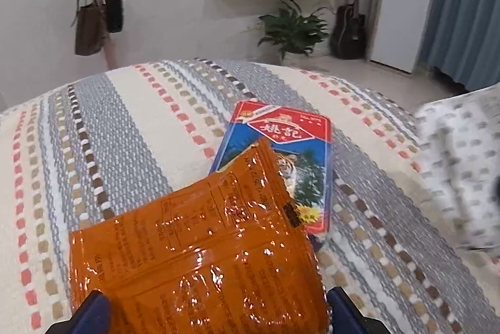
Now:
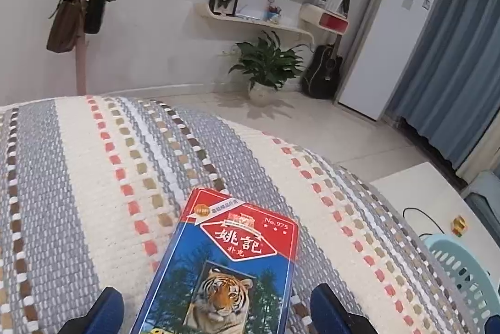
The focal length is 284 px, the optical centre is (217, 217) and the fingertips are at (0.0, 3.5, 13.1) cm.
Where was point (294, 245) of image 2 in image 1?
[328, 132]
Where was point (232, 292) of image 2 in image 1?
[281, 164]
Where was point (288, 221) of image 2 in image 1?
[321, 117]
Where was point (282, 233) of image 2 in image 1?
[316, 124]
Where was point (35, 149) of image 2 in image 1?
[97, 105]
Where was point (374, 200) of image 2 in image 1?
[401, 110]
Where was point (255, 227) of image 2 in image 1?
[293, 121]
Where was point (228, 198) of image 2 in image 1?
[267, 105]
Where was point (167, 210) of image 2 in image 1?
[218, 126]
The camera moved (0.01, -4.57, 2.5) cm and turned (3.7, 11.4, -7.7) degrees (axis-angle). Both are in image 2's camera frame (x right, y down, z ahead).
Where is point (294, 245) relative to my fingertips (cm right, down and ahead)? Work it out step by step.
In image 1: (328, 132)
Lens distortion: too large to triangulate
Estimated depth ~ 13.6 cm
Right of the camera = (x - centre x) * depth / focal length = (294 - 217) * 13.6 / 284 = 3.7 cm
Down from the camera = (y - centre y) * depth / focal length = (245 - 217) * 13.6 / 284 = 1.3 cm
From the fingertips = (right, down, depth) - fingertips = (3.7, 1.3, 13.6) - (0.0, 3.5, 13.1) = (3.7, -2.2, 0.5) cm
Between the fingers? no
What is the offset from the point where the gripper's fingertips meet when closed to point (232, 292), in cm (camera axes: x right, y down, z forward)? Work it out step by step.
In image 1: (281, 164)
Lens distortion: small
Without the rotation = (281, 164) rotated by (-3.7, -11.4, 7.7) degrees = (228, 189)
Disparity in y = 189 - 292 = -103 px
Pixels from centre = 189 - 217 = -28 px
Depth = (focal length * move down - pixels from centre * move ahead) / disparity = (284 * (-4.57) - (-28) * 2.5) / (-103) = (-1297.88 - (-70)) / (-103) = -1227.88 / (-103) = 11.9 cm
Right of the camera ~ 0.6 cm
Down from the camera ~ 3.3 cm
From the fingertips = (right, down, depth) - fingertips = (0.6, 3.3, 11.9) - (0.0, 3.5, 13.1) = (0.6, -0.2, -1.2) cm
Between the fingers? yes
